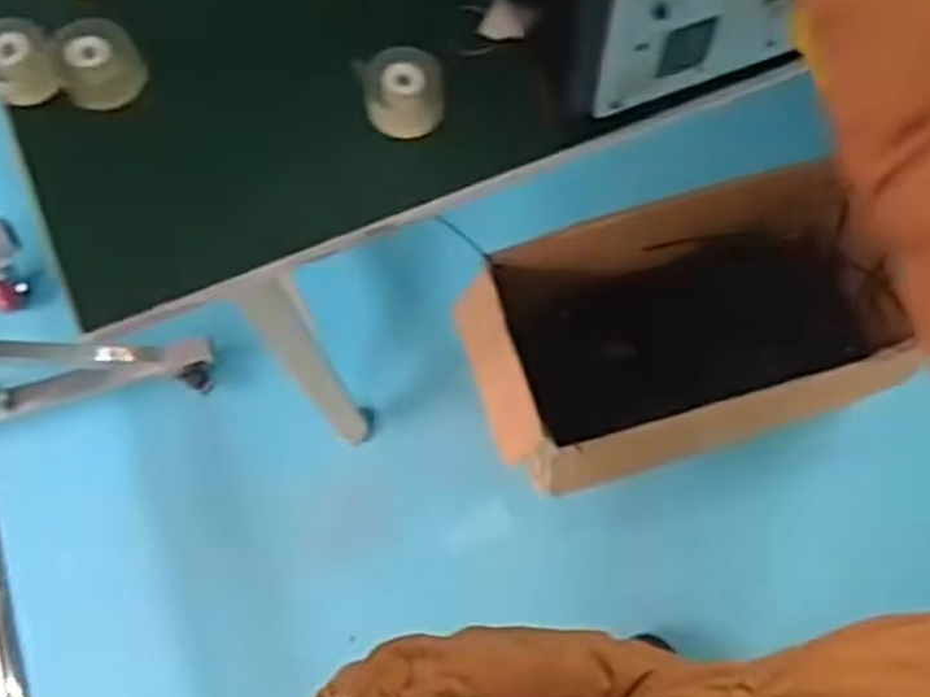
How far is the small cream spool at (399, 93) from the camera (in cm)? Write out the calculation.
Edge pixels: (399, 46), (400, 141)
True span ~ 6.8 cm
Span in the image = sqrt((400 - 399)**2 + (141 - 46)**2) = 95 px
Focal length ~ 970 px
Depth = focal length * true span / span in the image = 970 * 6.8 / 95 = 69.4 cm
